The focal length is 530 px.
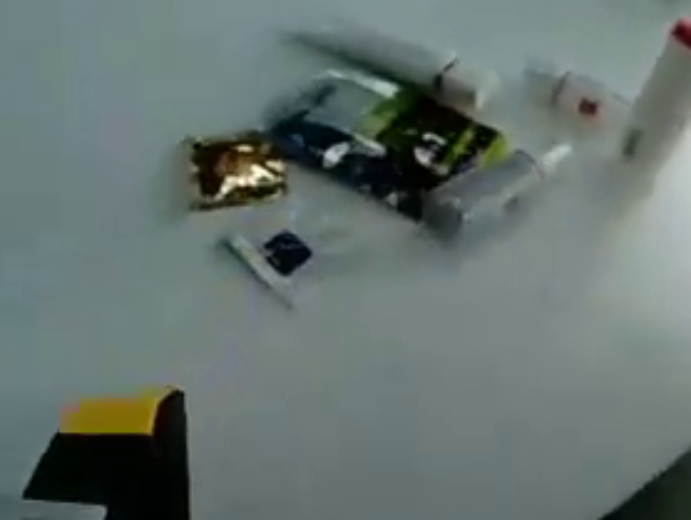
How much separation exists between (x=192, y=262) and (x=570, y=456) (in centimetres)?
21.1

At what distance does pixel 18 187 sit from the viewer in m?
0.29

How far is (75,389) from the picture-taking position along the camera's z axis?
0.22 m

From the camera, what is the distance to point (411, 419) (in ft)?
0.76

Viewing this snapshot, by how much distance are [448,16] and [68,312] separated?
0.46 metres

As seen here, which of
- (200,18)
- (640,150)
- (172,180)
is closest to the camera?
(172,180)

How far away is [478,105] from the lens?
0.38 meters

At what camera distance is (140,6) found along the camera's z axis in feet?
1.47

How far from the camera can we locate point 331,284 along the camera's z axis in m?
0.28

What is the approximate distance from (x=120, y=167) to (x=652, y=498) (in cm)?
34.8

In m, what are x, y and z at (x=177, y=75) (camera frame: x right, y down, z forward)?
(-0.137, -0.135, 0.380)

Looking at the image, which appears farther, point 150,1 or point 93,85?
point 150,1

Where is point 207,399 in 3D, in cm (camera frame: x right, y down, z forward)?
(-6.4, 6.4, 22.8)

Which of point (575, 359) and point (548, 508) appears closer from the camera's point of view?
point (548, 508)

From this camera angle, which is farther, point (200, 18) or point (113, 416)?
point (200, 18)

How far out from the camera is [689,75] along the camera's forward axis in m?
0.28

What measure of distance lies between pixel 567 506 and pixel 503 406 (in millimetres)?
58

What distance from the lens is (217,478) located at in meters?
0.20

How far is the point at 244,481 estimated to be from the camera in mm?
206

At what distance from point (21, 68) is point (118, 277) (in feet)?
0.81

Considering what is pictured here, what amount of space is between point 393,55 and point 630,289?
253mm

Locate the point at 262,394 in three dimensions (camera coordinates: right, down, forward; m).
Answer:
(-0.039, 0.061, 0.233)

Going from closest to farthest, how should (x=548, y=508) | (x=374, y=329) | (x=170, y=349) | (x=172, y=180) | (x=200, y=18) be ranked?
(x=548, y=508) → (x=170, y=349) → (x=374, y=329) → (x=172, y=180) → (x=200, y=18)
